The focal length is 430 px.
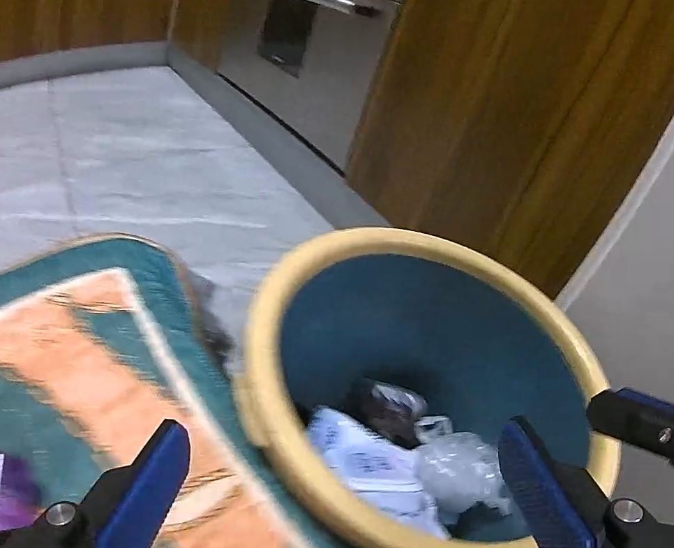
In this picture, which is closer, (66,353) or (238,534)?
(238,534)

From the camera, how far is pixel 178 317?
25.8 centimetres

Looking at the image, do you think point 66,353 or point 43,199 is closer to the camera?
point 66,353

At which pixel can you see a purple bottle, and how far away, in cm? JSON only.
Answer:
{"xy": [3, 489], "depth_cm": 12.5}

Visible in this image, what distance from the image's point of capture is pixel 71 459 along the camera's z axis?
6.60 inches

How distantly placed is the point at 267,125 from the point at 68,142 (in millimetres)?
480

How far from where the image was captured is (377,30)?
1.951ft

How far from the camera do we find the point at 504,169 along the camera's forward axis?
1.614 feet

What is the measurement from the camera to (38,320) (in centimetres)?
21.6

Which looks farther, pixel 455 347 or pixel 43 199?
pixel 43 199

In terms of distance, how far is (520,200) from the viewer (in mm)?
484

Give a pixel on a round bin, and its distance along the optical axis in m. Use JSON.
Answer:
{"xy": [568, 357], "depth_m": 0.297}

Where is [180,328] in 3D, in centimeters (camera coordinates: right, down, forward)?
(-9.6, 3.2, 24.9)

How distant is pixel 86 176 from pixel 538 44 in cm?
81.2

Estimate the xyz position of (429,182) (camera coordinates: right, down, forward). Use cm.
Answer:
(13.1, -13.2, 59.4)

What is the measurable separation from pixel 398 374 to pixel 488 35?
42.3cm

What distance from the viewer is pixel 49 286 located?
0.771 ft

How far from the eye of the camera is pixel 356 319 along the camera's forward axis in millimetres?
353

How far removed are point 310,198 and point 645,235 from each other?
2.133 feet
